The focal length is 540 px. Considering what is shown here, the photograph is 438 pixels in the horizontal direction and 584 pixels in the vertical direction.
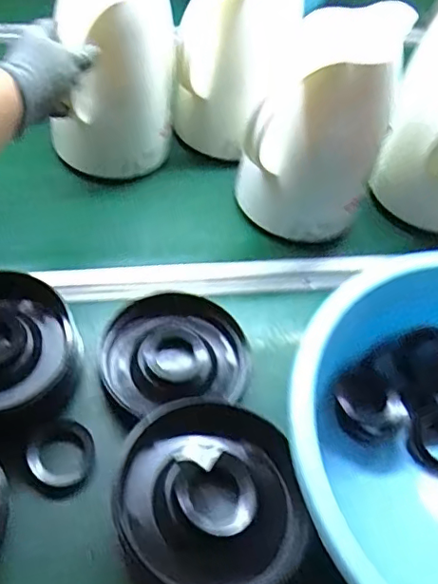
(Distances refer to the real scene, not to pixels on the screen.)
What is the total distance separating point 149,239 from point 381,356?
0.322 m

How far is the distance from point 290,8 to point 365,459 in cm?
50.5

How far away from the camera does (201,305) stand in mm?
584

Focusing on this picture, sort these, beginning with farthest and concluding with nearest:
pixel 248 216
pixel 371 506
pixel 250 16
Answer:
pixel 248 216, pixel 250 16, pixel 371 506

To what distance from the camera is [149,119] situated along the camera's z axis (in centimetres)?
72.1

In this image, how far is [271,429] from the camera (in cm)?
46.7

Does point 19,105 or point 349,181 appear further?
point 349,181

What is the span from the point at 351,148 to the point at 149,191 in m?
0.269

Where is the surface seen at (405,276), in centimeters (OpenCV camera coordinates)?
(17.5, -1.4, 53.1)

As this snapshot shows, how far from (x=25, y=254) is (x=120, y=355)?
19.2 cm

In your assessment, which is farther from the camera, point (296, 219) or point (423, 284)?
point (296, 219)

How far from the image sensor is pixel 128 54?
1.989 feet

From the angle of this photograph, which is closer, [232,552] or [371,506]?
[232,552]

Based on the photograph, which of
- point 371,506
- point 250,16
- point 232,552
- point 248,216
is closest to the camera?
point 232,552

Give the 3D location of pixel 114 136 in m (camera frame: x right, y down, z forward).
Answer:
(-0.141, -0.209, 0.720)

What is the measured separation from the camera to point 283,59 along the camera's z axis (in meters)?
0.676

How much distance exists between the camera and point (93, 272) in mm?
624

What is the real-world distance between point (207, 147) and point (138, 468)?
48.2 centimetres

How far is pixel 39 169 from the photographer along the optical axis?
2.254ft

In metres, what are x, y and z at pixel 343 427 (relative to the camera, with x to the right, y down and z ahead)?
(0.120, 0.132, 0.536)

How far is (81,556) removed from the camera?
1.495 feet

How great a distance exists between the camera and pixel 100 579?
17.77 inches

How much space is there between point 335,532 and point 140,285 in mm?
344
